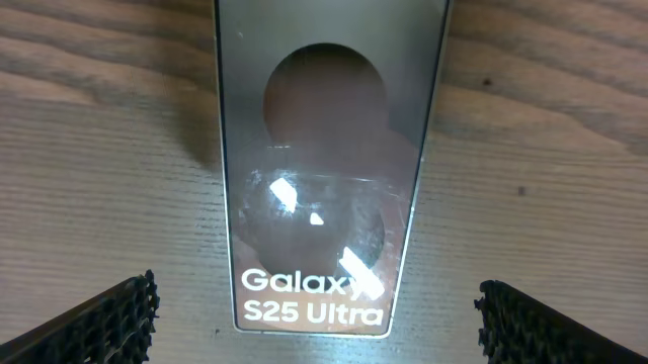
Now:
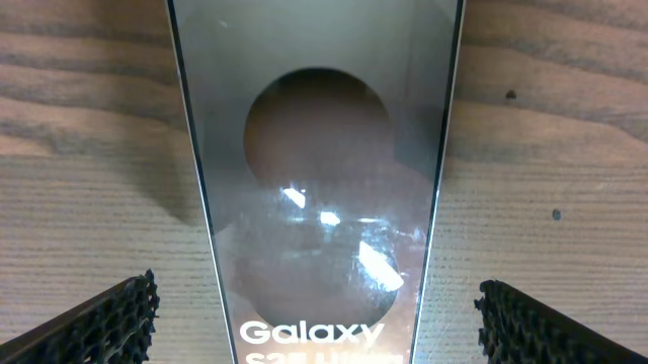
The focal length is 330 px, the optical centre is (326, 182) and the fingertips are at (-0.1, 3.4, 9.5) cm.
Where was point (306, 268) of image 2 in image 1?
[305, 220]
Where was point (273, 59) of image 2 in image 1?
[295, 34]
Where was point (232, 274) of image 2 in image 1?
[239, 224]
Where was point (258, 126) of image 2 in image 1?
[277, 91]
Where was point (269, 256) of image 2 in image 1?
[274, 208]
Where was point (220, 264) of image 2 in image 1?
[230, 215]
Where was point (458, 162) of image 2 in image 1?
[440, 137]
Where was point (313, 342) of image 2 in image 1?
[305, 292]
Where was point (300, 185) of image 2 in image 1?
[307, 145]
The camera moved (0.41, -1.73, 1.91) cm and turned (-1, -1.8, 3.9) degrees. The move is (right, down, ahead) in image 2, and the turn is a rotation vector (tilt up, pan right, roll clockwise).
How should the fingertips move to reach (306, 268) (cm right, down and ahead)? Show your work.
In image 1: (305, 220)
Lens distortion: small
Corrected for the turn = (305, 220) rotated by (1, 1.8, -3.9) degrees = (318, 215)
Shift in y = 215 - 268 = -53 px
Pixels from centre = 215 - 182 = 33 px
Depth = (focal length * move down - pixels from centre * move ahead) / shift = (330 * (-1.73) - 33 * 1.91) / (-53) = (-570.9 - 63.03) / (-53) = -633.93 / (-53) = 12.0 cm
Right of the camera = (x - centre x) * depth / focal length = (306 - 326) * 12.0 / 330 = -0.7 cm
Down from the camera = (y - centre y) * depth / focal length = (268 - 182) * 12.0 / 330 = 3.1 cm
Offset = (right, down, depth) - fingertips = (-0.7, 3.1, 12.0) - (-0.1, 3.4, 9.5) = (-0.6, -0.3, 2.5) cm
Would closing now pinch that exact spot? no
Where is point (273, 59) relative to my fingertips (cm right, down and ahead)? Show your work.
In image 1: (295, 34)
Lens distortion: small
Corrected for the turn = (295, 34) rotated by (1, 1.8, -3.9) degrees = (295, 30)
Shift in y = 30 - 59 = -29 px
Pixels from centre = 30 - 182 = -152 px
Depth = (focal length * move down - pixels from centre * move ahead) / shift = (330 * (-1.73) - (-152) * 1.91) / (-29) = (-570.9 - (-290.32)) / (-29) = -280.58 / (-29) = 9.7 cm
Right of the camera = (x - centre x) * depth / focal length = (273 - 326) * 9.7 / 330 = -1.6 cm
Down from the camera = (y - centre y) * depth / focal length = (59 - 182) * 9.7 / 330 = -3.6 cm
Offset = (right, down, depth) - fingertips = (-1.6, -3.6, 9.7) - (-0.1, 3.4, 9.5) = (-1.5, -7.0, 0.2) cm
Would closing now pinch that exact spot? no
